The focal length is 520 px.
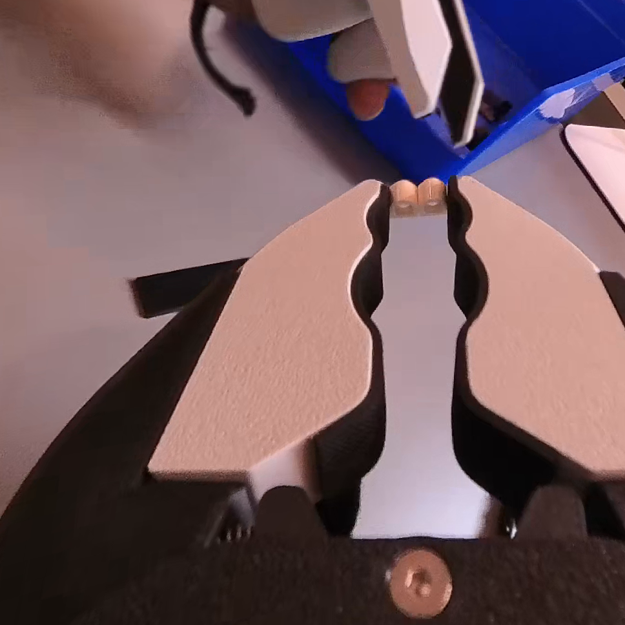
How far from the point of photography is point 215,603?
57 mm

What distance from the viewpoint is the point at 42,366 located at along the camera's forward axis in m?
0.190

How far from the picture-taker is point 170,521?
68 millimetres

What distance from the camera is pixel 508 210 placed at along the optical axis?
4.07 inches

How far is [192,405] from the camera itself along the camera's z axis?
0.079m

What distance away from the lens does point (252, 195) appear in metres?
0.251

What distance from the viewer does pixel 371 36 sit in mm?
189

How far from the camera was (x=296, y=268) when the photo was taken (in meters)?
0.099
